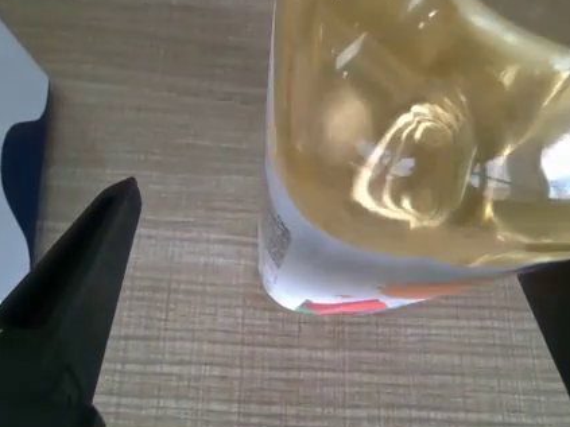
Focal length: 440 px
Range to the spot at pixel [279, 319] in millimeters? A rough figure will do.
about 173 mm
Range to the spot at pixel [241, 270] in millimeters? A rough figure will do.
about 177 mm
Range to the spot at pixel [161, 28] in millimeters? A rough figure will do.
about 212 mm
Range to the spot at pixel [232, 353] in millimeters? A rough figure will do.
about 167 mm
